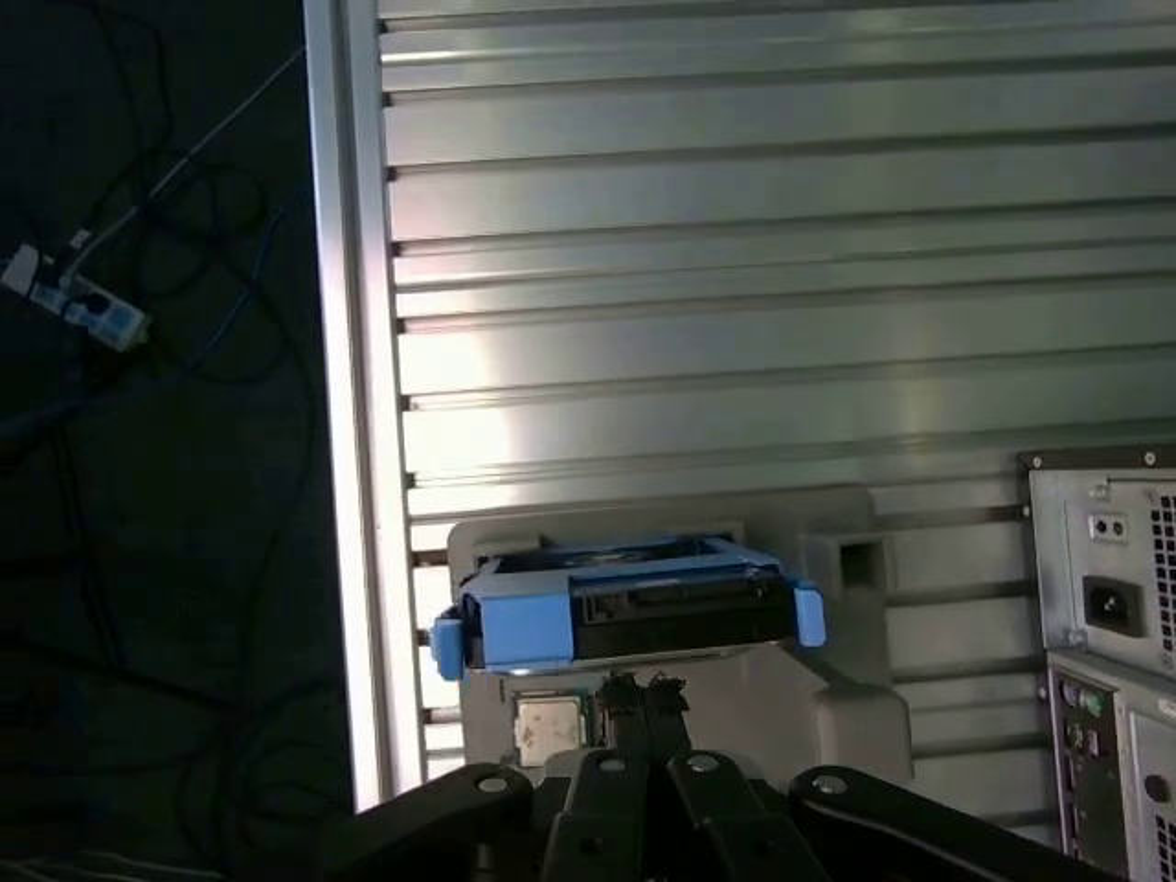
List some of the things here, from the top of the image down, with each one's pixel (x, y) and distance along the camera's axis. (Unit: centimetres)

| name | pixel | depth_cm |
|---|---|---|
| white power strip | [107, 318] | 114.2 |
| black cable | [103, 372] | 114.6 |
| metal power supply unit | [1105, 520] | 33.9 |
| black cable | [41, 565] | 113.5 |
| black cable | [94, 596] | 113.8 |
| blue hard drive caddy | [552, 609] | 21.1 |
| black cable | [45, 653] | 108.9 |
| black cable | [175, 761] | 114.0 |
| black cable | [250, 770] | 114.6 |
| black cable | [304, 809] | 115.2 |

